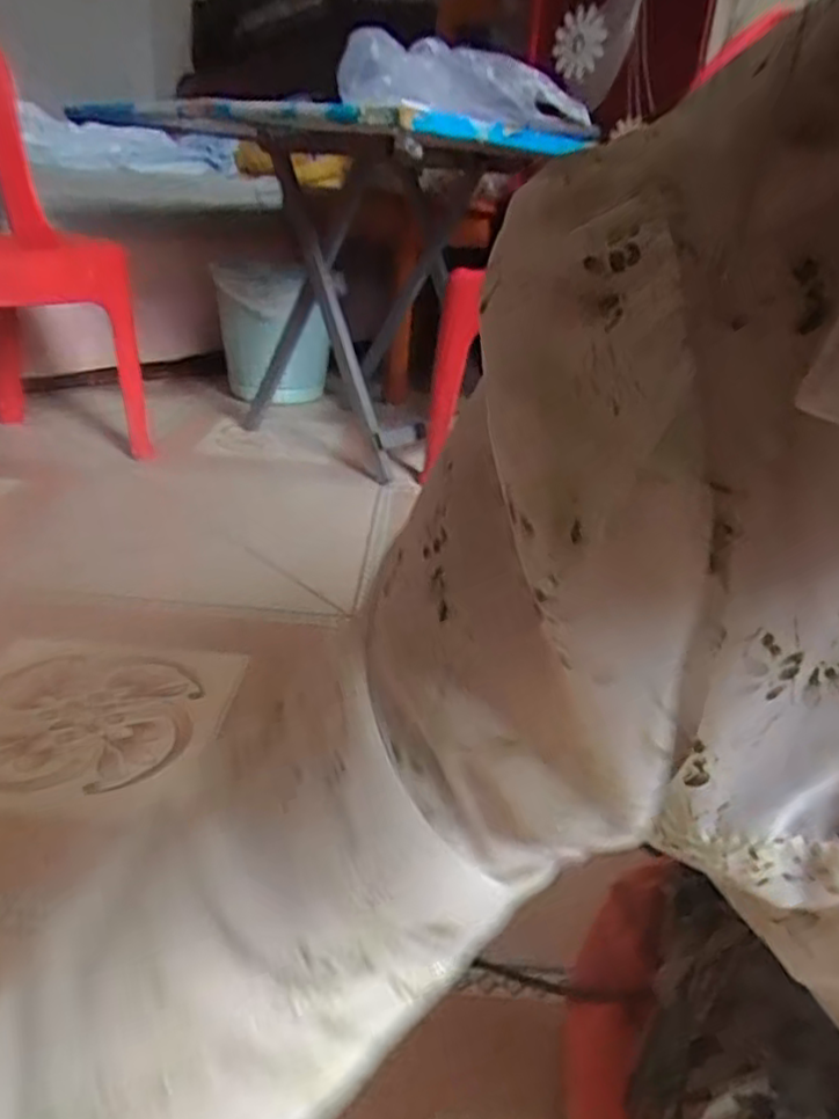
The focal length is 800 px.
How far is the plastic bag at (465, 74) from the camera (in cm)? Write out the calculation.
Opposite edges: (337, 71), (584, 106)
Physical size ≈ 36.2 cm
Size in pixels = √((584 − 337)² + (106 − 71)²) = 249 px
Distance from the camera = focal length × physical size / size in pixels = 800 × 36.2 / 249 = 116.3 cm
